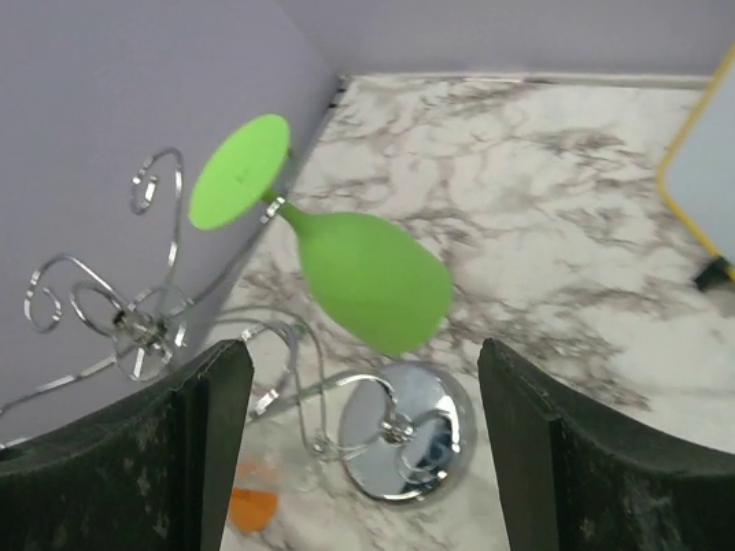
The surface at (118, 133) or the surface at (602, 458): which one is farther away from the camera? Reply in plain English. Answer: Of the surface at (118, 133) and the surface at (602, 458), the one sitting further away is the surface at (118, 133).
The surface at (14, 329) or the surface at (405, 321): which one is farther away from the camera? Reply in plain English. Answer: Of the surface at (14, 329) and the surface at (405, 321), the one sitting further away is the surface at (14, 329).
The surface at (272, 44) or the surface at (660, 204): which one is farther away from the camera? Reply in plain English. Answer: Of the surface at (272, 44) and the surface at (660, 204), the one sitting further away is the surface at (272, 44).
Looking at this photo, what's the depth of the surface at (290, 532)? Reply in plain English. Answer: The distance from the camera to the surface at (290, 532) is 22 in.
